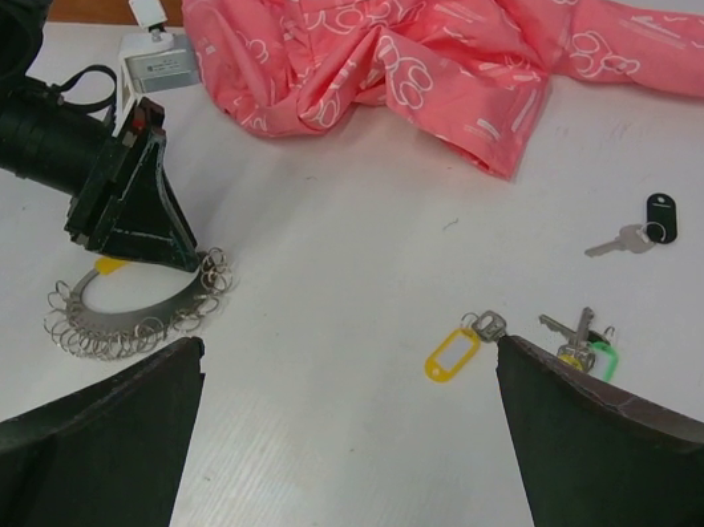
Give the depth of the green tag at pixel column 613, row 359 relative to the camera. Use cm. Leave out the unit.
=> 36.6
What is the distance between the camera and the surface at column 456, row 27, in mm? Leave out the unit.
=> 465
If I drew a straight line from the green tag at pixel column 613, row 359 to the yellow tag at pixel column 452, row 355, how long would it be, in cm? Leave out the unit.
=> 11.4
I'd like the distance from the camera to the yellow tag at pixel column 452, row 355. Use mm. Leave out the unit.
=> 384
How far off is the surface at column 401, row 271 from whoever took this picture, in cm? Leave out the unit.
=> 42.2
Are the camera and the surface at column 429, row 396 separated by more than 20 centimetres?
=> Yes.
